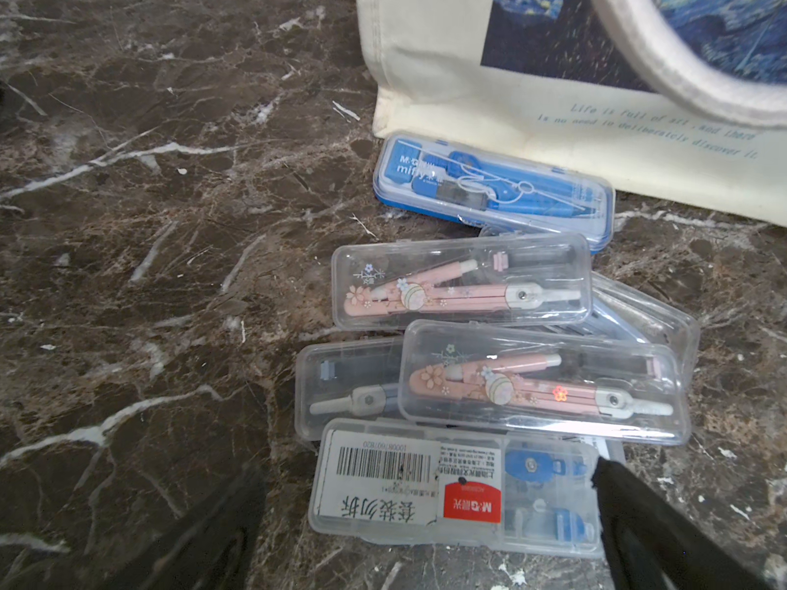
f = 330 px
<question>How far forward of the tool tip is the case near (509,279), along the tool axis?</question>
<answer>99 millimeters from the fingertips.</answer>
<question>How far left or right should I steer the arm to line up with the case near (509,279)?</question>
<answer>43 millimeters to the right or so.</answer>
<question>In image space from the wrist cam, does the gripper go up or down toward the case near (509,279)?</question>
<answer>Up in the wrist-cam view.</answer>
